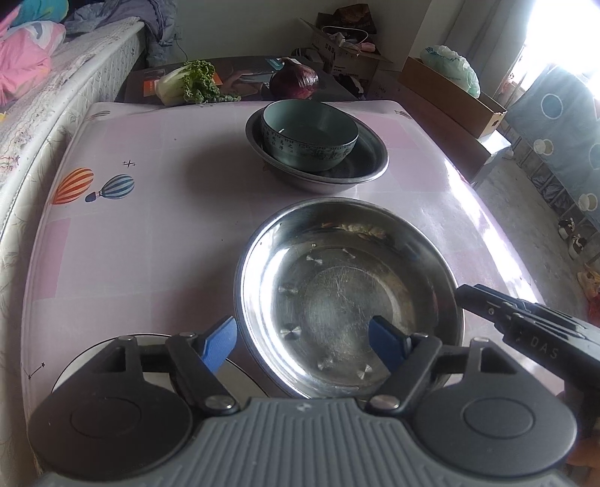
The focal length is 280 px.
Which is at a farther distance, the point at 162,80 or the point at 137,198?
the point at 162,80

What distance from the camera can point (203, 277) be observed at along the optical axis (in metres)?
0.24

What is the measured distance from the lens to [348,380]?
20.6 centimetres

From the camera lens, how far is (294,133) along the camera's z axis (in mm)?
338

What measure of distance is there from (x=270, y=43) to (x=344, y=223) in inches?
69.83

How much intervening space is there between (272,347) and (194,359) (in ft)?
0.40

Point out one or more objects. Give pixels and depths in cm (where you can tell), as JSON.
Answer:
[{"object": "blue-green bowl", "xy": [309, 137]}, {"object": "purple cabbage", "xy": [294, 82], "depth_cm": 48.2}]

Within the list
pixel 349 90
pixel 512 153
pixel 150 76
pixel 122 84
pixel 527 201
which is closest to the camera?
pixel 150 76

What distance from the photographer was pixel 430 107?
2.752 feet

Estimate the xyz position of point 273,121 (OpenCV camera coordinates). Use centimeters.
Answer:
(-3.5, -16.6, 31.6)

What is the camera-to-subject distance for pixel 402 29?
42.44 inches

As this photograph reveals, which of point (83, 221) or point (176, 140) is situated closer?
point (83, 221)

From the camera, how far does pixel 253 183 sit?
30.8 cm

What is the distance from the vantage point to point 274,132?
0.28 meters

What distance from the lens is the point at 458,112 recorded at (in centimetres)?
77.7

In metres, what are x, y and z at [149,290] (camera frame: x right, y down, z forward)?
(-0.133, 0.030, 0.217)

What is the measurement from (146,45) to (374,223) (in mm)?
1619

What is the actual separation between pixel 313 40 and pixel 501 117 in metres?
1.26
